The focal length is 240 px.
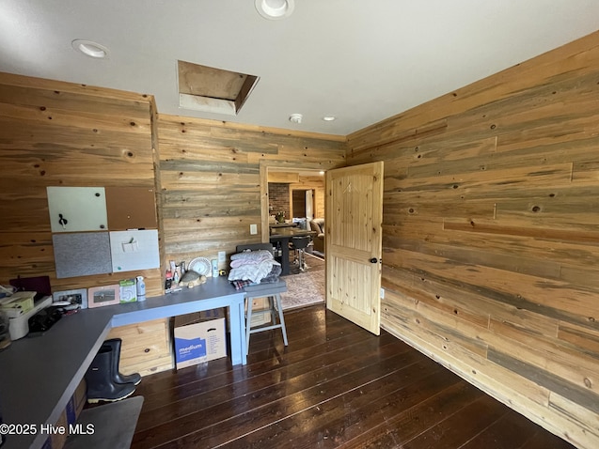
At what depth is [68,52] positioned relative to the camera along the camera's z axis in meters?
1.45

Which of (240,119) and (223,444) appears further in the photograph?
(240,119)

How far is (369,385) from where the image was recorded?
2.02 meters

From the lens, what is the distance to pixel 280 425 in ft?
5.46

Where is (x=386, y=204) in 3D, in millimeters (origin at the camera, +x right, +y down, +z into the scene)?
(1017, -234, 2766)

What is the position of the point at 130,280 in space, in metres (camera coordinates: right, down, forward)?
(-1.47, 0.49, 2.06)

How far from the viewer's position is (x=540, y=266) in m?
1.57

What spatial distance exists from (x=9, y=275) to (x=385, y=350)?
10.7ft

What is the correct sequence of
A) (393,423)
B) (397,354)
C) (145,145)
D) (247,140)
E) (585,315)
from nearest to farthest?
(585,315) → (393,423) → (145,145) → (397,354) → (247,140)

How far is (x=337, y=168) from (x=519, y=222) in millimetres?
2081

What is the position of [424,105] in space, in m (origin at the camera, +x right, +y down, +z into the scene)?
(1.21, -1.15, 2.31)

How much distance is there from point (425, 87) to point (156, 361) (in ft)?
11.2

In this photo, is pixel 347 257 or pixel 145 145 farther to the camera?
pixel 347 257

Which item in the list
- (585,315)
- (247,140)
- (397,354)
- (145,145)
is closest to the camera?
(585,315)

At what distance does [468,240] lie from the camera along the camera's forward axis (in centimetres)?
197

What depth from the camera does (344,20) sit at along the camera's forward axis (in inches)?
48.6

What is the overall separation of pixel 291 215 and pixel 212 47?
792 centimetres

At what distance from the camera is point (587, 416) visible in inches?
56.5

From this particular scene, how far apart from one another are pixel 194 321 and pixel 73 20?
2.29 meters

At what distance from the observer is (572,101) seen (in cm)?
144

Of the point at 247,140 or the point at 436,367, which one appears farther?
the point at 247,140

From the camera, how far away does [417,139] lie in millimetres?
2385

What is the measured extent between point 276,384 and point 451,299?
1701 mm
